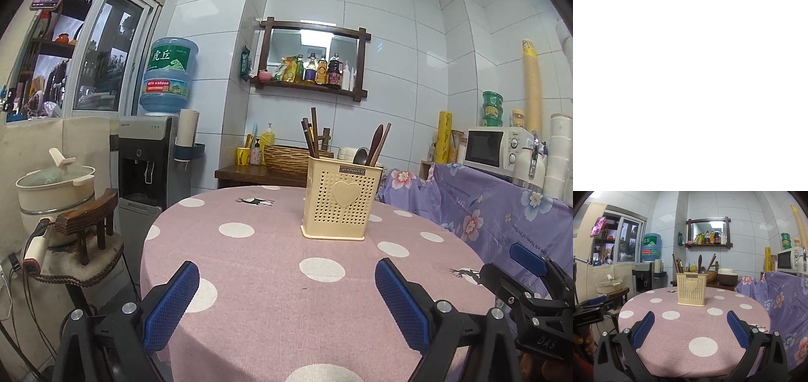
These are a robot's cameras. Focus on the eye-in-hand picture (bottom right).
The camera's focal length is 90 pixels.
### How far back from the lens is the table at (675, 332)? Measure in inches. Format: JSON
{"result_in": 9.3}

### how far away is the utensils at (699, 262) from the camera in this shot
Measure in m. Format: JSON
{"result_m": 0.381}

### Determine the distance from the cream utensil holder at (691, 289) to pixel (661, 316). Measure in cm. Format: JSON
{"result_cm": 18.1}

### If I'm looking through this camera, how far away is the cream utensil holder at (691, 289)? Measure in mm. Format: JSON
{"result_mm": 410}

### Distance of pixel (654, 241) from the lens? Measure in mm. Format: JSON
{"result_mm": 1008}

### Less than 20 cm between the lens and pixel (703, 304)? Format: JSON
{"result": false}

